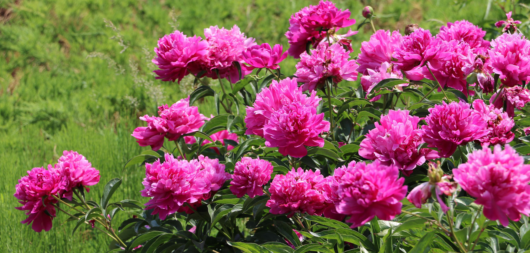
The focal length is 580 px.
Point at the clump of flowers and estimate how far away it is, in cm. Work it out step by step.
Position in the image: (181, 183)
Edges: (141, 194), (228, 173)
Span in the image = sqrt((228 - 141)**2 + (194 - 173)**2) = 89 px
Actual span ~ 18.0 cm
Depth = focal length * actual span / span in the image = 580 * 18.0 / 89 = 117.3 cm
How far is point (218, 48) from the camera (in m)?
1.379
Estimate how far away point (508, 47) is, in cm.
110.3
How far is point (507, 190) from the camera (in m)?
0.829
